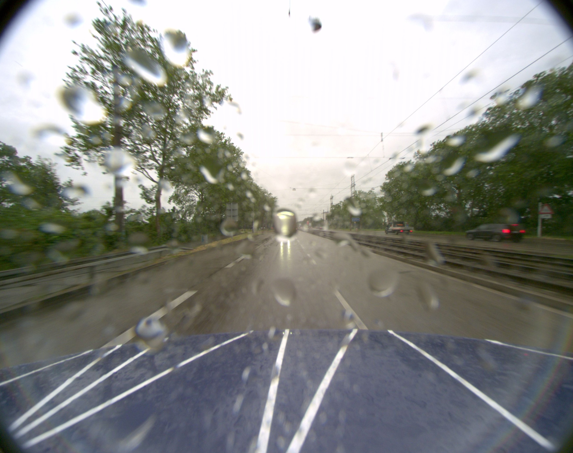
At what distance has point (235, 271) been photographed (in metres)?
7.75

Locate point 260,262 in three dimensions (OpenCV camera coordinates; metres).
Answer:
(-1.30, 1.61, 9.50)

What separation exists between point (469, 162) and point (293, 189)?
79.0 feet

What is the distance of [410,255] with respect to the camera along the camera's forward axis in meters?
9.17

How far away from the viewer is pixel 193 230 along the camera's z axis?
27.7 m

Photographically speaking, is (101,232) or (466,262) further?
(101,232)

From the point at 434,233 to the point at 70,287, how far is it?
121 ft

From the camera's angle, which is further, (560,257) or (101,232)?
(101,232)

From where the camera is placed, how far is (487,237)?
1912 cm

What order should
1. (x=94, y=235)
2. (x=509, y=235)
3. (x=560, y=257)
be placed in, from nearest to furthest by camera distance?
(x=560, y=257) → (x=94, y=235) → (x=509, y=235)

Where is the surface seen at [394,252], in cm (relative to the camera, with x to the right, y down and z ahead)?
(552, 124, 1035)

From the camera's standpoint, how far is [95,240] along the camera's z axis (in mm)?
11026

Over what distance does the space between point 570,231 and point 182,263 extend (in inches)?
1353

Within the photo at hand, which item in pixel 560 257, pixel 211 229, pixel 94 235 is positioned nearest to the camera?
pixel 560 257

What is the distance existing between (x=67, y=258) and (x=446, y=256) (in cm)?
1685

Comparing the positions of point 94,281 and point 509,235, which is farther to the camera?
point 509,235

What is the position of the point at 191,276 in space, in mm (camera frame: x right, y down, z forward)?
(-3425, 1692, 7208)

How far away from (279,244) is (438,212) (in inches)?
1560

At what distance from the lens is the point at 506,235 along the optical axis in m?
17.1

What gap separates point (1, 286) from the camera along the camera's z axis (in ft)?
13.8

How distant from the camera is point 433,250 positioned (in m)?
10.5

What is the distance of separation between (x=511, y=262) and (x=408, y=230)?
27.9m

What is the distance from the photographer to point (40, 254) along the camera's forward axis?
828 centimetres
